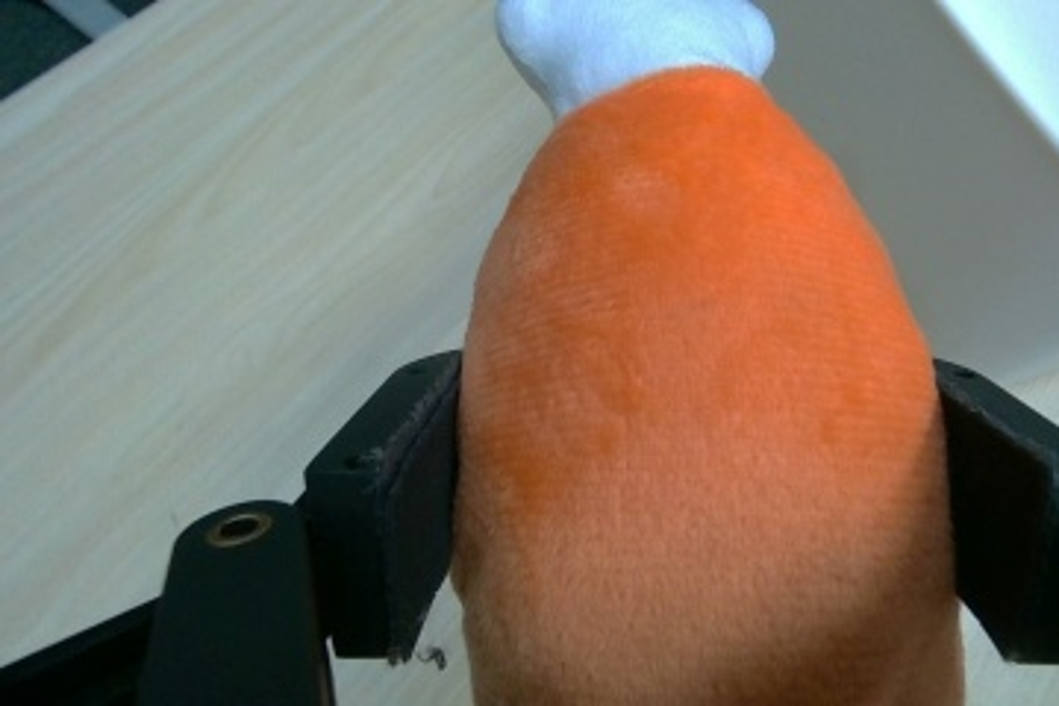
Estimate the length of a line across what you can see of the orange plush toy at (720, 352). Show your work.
Real size ~ 5.7 cm
Endpoints: (466, 352), (925, 352)
Size in pixels = 925 - 466 = 459 px
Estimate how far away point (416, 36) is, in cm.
31.5
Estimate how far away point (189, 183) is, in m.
0.278
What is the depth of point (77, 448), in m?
0.237
